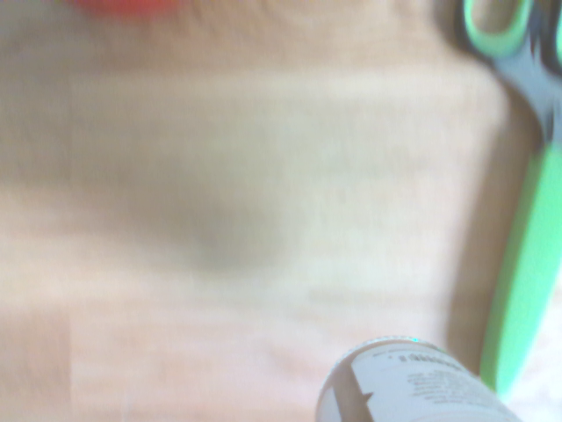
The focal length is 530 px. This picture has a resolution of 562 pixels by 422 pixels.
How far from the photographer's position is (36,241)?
0.854ft

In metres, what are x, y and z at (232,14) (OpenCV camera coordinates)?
(-0.023, -0.087, 0.244)

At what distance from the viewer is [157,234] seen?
25.9cm

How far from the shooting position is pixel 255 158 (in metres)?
0.25

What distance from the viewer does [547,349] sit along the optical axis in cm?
26.2

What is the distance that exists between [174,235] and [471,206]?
5.64 inches

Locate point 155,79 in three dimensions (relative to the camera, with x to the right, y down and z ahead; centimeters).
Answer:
(-5.8, -5.8, 24.6)

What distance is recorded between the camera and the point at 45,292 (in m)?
0.26

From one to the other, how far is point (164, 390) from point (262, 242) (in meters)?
0.09

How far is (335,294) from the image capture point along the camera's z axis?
26.2cm

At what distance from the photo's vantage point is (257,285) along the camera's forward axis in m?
0.26

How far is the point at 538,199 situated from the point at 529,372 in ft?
0.28

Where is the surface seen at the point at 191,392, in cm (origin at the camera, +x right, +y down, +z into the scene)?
(-4.5, 9.2, 26.6)

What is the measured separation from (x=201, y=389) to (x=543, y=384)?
16.7 centimetres

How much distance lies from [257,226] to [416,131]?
0.287 ft

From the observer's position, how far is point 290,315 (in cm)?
26.3

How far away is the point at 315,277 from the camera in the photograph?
261 mm

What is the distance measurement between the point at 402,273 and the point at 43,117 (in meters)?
0.18
